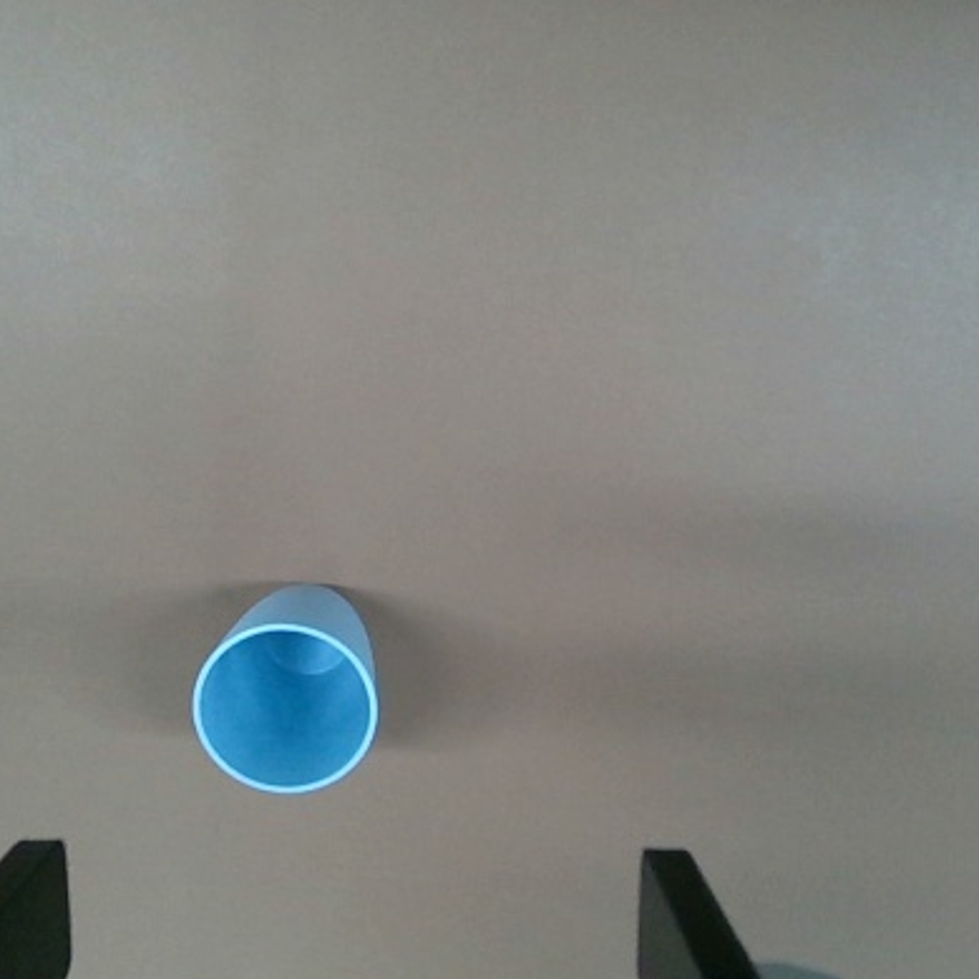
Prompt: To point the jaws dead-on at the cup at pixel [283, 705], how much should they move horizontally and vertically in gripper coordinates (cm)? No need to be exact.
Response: 6cm left; 8cm down.

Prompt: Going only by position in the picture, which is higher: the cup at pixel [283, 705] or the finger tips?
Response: The cup at pixel [283, 705].

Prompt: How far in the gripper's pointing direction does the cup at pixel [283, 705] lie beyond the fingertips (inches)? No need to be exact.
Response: Around 13in.

